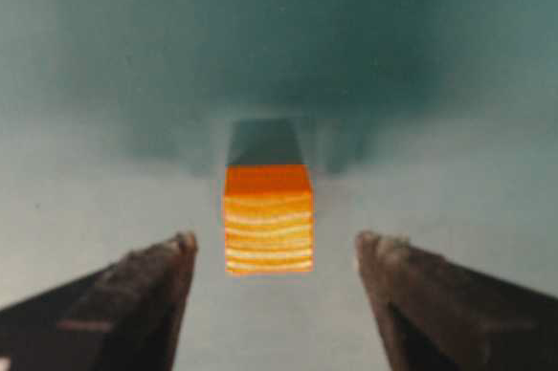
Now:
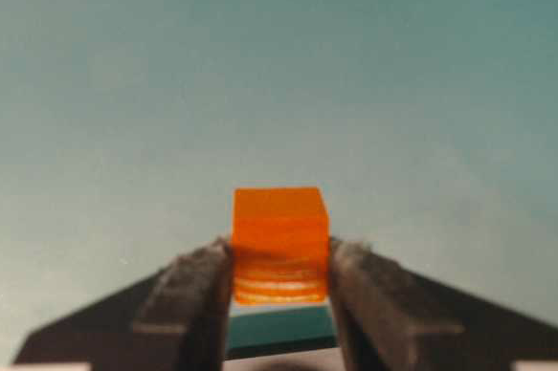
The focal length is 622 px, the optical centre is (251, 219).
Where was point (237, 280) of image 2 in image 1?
moved
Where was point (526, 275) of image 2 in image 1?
out of view
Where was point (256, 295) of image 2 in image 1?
moved
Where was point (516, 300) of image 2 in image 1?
out of view
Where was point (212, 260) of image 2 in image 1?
on the gripper
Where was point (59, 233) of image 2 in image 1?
out of view
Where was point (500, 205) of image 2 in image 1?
out of view
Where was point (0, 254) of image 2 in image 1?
out of view
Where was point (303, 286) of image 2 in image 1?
moved
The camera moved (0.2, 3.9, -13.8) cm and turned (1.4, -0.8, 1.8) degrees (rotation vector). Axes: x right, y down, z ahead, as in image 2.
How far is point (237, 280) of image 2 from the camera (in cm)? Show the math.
Match in image 1: it moved, so can't triangulate
Depth: about 14.4 cm
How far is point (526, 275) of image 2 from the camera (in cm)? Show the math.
Match in image 1: out of view, so can't triangulate
Depth: about 33.2 cm
